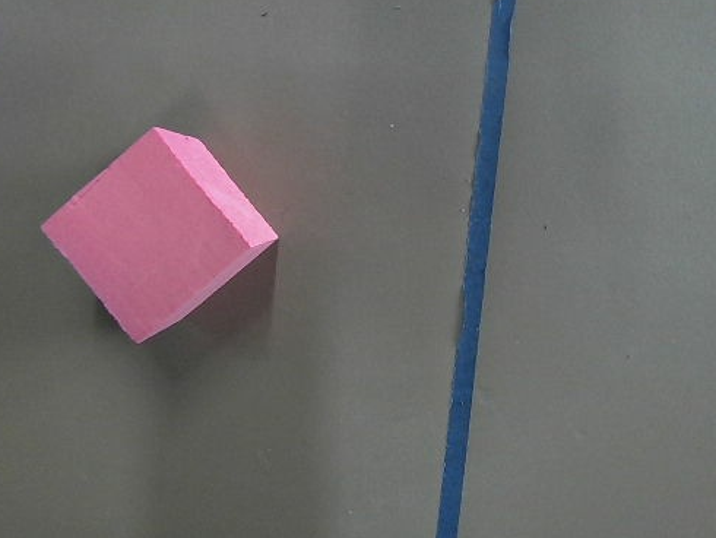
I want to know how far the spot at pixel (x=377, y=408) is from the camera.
32.9 cm, roughly.
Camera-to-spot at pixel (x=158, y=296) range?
Maybe 26.7 cm.
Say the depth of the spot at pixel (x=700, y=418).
Around 32.1 cm.
